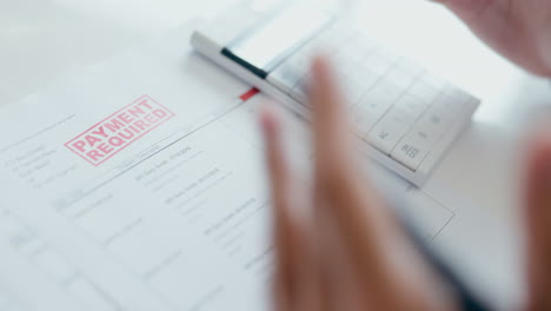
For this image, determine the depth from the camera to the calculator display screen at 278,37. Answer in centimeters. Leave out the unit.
38.7
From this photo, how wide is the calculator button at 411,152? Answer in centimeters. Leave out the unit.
1.7
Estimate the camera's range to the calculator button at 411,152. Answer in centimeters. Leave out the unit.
35.8
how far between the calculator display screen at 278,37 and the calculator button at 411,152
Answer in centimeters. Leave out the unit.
8.4
